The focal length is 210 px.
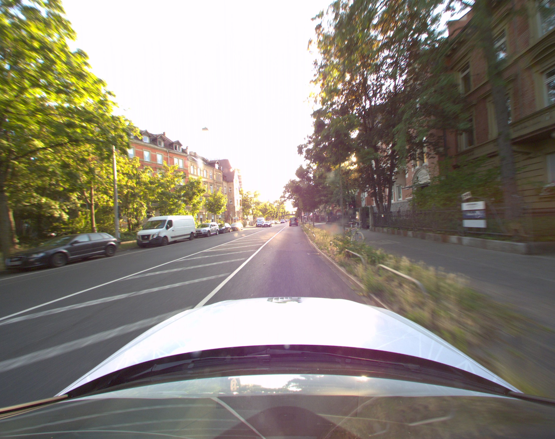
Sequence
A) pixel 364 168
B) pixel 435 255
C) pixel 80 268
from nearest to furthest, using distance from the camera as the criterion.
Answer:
pixel 435 255 → pixel 80 268 → pixel 364 168

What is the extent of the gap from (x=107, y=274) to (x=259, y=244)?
754 cm

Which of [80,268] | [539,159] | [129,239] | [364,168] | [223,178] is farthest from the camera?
[223,178]

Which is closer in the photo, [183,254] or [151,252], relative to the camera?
[183,254]

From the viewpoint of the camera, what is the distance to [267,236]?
20.0m

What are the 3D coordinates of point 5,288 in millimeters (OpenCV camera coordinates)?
(-7494, 1871, 5634)

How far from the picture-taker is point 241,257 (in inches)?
341

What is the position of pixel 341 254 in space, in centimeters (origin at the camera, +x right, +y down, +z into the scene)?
(195, 116, 677)

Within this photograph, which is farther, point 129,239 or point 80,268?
point 129,239

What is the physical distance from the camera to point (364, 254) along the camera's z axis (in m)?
6.22

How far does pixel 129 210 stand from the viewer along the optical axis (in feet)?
78.2

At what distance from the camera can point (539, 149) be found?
31.9 feet

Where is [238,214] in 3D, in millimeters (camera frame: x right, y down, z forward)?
(-13594, -1100, 66487)

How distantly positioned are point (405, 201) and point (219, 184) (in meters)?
46.5

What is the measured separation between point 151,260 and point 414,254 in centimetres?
1001

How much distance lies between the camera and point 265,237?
18.4 m

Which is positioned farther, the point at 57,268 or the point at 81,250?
the point at 81,250

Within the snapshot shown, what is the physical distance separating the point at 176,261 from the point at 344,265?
6.28 meters

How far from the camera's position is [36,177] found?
1419 centimetres

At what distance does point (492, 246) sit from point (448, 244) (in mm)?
1354

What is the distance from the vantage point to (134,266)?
25.8 ft

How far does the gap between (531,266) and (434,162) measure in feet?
44.9

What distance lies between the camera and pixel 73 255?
9.85 meters
